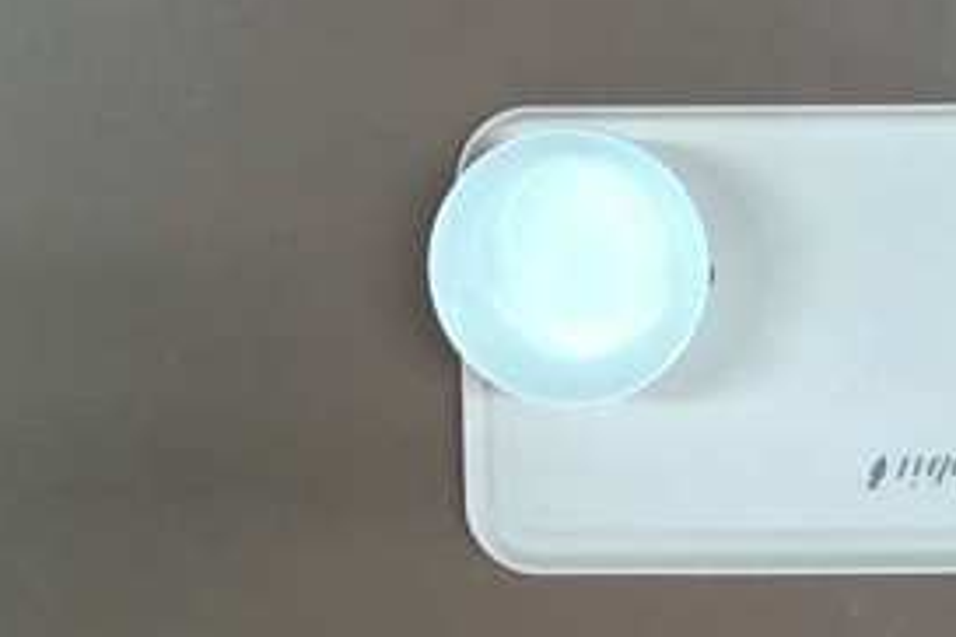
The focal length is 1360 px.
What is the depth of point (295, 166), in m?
0.628
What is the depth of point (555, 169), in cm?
60.2
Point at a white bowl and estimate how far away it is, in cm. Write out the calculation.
Position in the image: (569, 232)
Opposite edges: (428, 267), (709, 267)
Apparent span = 709 - 428 = 281 px
True span ≈ 12.1 cm
Depth = focal length × true span / apparent span = 1360 × 12.1 / 281 = 58.6 cm
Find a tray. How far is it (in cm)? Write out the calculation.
Position in the image: (894, 397)
Opposite edges: (796, 110), (796, 572)
Apparent span = 572 - 110 = 462 px
True span ≈ 21.9 cm
Depth = focal length × true span / apparent span = 1360 × 21.9 / 462 = 64.5 cm
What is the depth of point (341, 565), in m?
0.649
